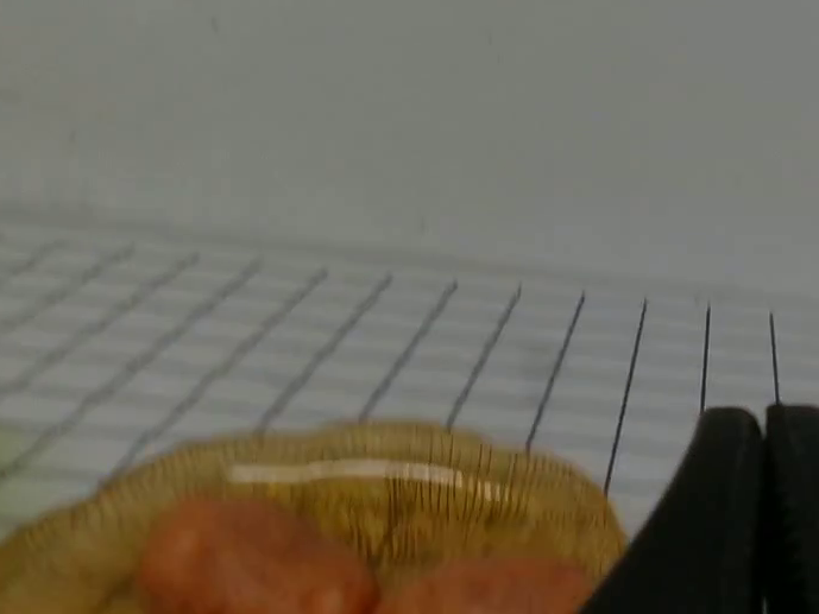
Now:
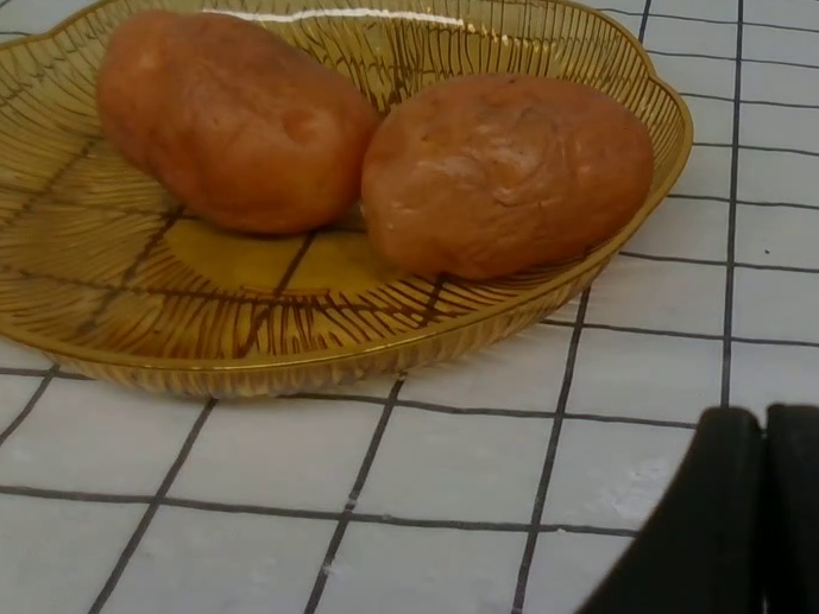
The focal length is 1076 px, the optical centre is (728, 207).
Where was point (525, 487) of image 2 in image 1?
out of view
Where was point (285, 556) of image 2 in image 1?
out of view
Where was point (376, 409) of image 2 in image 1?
out of view
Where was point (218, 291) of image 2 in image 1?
out of view
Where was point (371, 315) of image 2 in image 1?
out of view
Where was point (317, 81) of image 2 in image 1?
[329, 558]
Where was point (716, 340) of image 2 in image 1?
out of view
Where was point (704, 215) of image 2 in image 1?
out of view
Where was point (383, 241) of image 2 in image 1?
out of view
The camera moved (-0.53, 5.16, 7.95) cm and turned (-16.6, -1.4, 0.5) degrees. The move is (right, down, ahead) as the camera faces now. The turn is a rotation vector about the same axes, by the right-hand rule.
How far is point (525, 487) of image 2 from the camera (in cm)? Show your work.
Match in image 1: out of view, so can't triangulate
Estimated depth ≈ 28.7 cm
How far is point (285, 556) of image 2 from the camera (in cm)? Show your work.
Match in image 1: out of view, so can't triangulate
Estimated depth ≈ 26.7 cm
